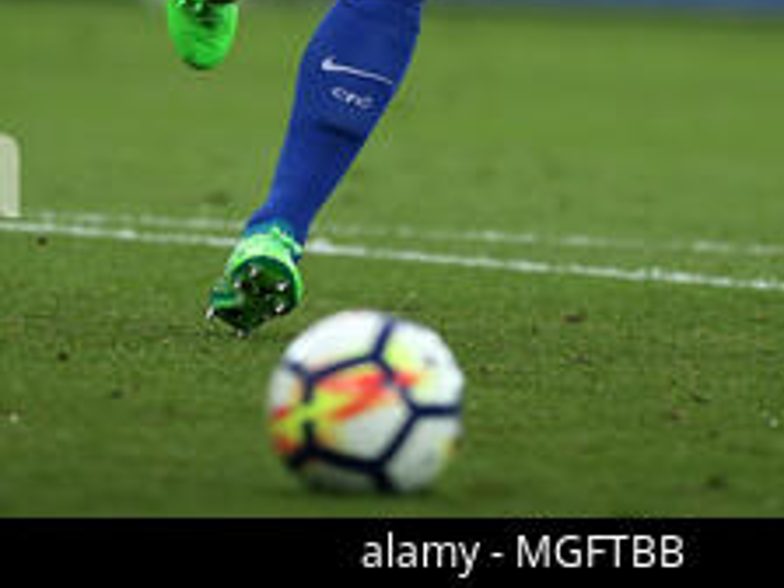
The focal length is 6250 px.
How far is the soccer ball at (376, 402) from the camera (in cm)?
982.8
